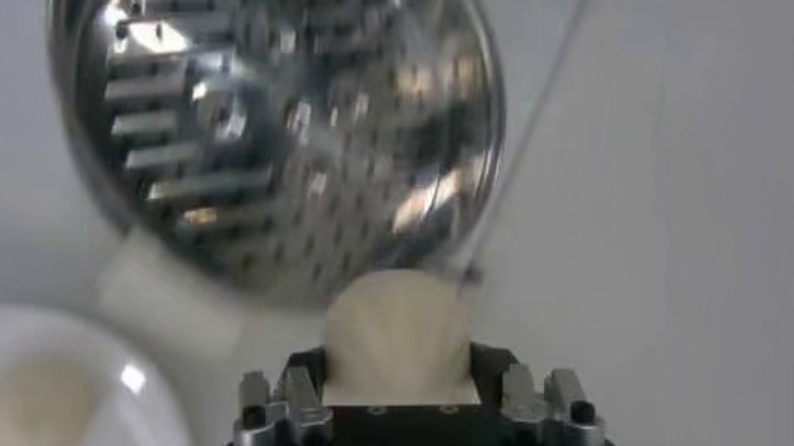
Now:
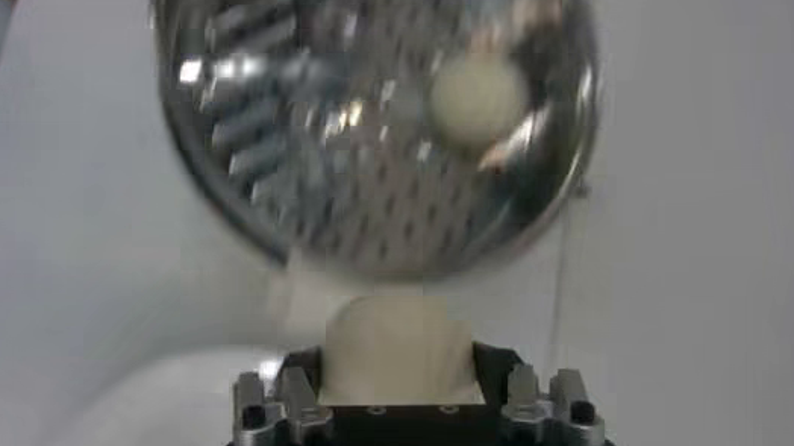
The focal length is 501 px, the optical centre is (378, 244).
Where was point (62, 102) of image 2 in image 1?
out of view
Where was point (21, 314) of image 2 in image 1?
out of view
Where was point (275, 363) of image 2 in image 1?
[107, 342]
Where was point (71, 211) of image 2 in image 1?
out of view
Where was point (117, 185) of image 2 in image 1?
out of view
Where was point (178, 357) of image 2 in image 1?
out of view
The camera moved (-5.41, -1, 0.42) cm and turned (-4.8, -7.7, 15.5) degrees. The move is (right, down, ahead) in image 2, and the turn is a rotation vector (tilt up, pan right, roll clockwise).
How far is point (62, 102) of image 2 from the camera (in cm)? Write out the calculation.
Same point in image 1: out of view, so can't triangulate
Depth ~ 43.2 cm
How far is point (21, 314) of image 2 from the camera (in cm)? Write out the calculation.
Same point in image 1: out of view, so can't triangulate
Depth ~ 40.8 cm
